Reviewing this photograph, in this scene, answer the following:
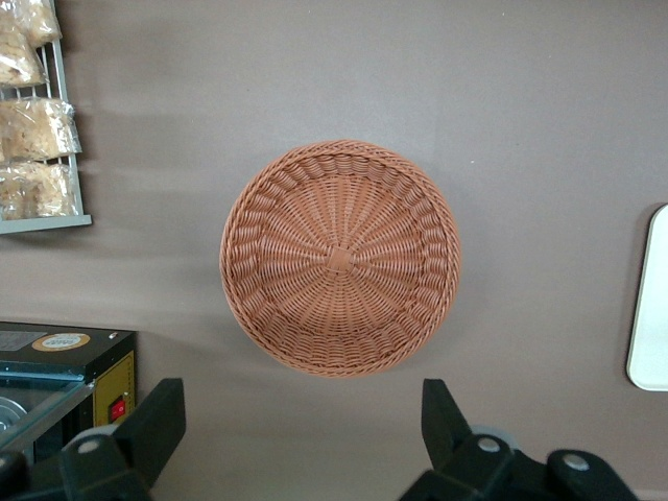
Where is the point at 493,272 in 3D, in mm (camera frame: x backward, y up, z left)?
(-550, -23, -213)

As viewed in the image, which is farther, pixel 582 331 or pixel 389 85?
pixel 582 331

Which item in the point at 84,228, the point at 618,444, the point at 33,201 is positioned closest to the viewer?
the point at 33,201

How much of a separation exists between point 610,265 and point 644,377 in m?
0.170

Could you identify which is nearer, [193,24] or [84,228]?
[193,24]

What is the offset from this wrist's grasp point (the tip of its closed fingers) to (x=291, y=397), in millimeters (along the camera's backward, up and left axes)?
(-415, -150, 52)

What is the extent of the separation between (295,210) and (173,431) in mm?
404

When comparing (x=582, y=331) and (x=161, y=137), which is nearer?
(x=161, y=137)

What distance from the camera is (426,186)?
475 mm

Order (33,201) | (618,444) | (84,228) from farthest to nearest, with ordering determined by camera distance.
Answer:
(618,444) > (84,228) > (33,201)

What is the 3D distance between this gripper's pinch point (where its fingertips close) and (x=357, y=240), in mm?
374

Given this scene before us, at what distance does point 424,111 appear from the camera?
517 mm

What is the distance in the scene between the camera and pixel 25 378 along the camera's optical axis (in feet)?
1.442

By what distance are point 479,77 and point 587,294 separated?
1.073 ft

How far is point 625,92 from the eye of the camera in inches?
20.22

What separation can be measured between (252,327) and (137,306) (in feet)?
0.590

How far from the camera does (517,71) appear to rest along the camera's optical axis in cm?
51.0

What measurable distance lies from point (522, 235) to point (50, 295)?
2.135ft

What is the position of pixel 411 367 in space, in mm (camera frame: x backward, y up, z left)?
(-570, -158, -106)

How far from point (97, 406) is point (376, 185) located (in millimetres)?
426

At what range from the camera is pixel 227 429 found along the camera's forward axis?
0.586m

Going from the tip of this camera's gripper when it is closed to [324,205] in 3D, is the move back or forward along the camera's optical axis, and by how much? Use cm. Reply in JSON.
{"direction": "forward", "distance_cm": 35.9}

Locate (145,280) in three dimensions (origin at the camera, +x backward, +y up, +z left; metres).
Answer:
(-0.552, -0.033, 0.262)

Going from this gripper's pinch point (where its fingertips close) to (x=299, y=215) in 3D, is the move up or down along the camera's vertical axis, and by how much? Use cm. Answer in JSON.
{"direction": "up", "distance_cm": 10.5}

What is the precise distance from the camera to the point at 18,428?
35.8cm

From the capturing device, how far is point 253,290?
527mm

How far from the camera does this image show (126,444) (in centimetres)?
11.2
